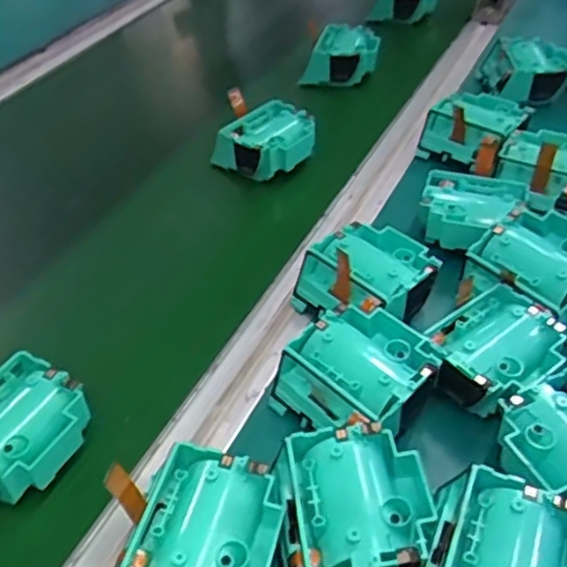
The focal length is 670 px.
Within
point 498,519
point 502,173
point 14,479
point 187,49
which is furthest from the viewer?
point 187,49

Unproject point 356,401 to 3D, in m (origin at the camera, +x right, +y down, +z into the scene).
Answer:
(0.039, 0.064, 0.363)

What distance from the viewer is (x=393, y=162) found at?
60.4 centimetres

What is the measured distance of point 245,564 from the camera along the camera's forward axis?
306mm

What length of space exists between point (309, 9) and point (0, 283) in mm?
634

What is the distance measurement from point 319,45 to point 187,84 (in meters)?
0.29

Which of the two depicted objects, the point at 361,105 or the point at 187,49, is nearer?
the point at 361,105

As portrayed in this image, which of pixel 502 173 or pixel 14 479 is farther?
pixel 502 173

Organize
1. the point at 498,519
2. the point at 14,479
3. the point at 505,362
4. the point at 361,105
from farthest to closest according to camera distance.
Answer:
1. the point at 361,105
2. the point at 505,362
3. the point at 14,479
4. the point at 498,519

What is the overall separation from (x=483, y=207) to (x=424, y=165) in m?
0.12

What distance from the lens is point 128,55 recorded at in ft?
2.87

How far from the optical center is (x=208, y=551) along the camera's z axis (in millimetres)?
305

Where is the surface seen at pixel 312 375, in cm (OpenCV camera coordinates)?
(1.6, 5.2, 38.1)

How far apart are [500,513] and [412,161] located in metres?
0.36

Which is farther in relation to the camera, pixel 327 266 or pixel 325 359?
pixel 327 266

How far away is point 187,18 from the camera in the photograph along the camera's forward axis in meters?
1.02

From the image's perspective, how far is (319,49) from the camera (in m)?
0.70

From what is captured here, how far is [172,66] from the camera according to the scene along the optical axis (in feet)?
3.10

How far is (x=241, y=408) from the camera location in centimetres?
41.1

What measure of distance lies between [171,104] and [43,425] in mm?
609

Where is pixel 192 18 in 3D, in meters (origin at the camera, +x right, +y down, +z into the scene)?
(-0.139, -0.402, 1.008)

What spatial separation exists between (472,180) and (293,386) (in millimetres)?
223

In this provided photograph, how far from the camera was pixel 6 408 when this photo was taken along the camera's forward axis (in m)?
0.37
